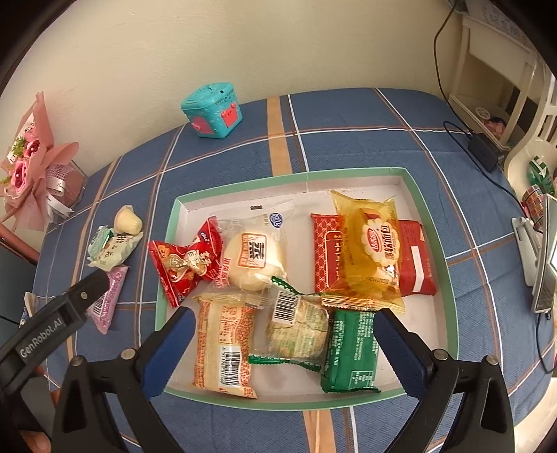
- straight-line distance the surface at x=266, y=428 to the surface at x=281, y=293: 14.2 cm
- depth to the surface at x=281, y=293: 17.2 cm
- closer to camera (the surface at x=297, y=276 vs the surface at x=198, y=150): the surface at x=297, y=276
